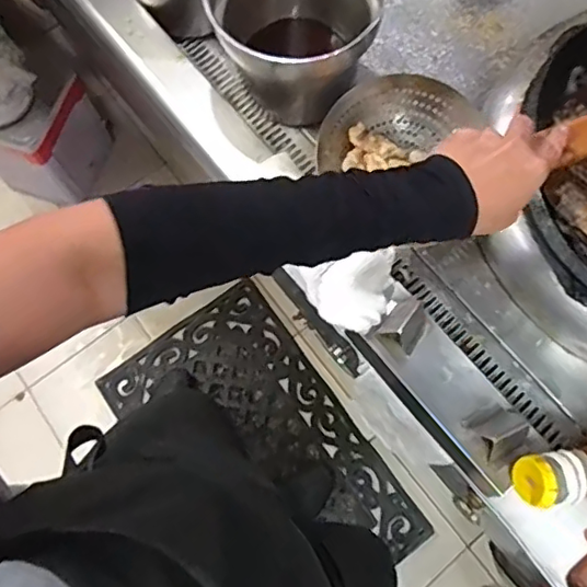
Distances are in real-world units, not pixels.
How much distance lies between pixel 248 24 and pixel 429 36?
294 mm

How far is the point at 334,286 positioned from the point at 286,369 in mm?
832

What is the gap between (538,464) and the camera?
69.1 cm

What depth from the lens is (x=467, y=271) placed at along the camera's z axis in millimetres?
883

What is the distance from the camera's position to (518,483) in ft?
2.302

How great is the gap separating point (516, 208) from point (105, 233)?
0.325 meters

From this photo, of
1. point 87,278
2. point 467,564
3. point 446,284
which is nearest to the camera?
point 87,278

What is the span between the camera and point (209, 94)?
2.993ft

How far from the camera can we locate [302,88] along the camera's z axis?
79.8 cm

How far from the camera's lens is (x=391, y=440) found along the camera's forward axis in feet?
3.236

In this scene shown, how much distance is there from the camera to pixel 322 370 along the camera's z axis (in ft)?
5.086

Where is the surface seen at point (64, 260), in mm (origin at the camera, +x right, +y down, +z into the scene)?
(-130, -20, 348)

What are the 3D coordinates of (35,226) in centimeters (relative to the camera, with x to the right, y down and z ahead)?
(-14.8, -4.0, 35.1)

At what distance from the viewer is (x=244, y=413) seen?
152.1cm

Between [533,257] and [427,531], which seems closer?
[533,257]

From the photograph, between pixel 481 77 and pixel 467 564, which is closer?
pixel 481 77

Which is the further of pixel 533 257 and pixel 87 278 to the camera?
pixel 533 257

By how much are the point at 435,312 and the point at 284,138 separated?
34.8cm

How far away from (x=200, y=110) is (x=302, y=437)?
87.0cm

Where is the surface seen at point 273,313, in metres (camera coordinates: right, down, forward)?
(-0.052, 0.045, 1.575)

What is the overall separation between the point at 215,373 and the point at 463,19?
0.986m

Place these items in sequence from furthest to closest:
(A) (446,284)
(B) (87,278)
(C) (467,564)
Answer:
(C) (467,564)
(A) (446,284)
(B) (87,278)

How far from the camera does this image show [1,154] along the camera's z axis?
4.469 feet
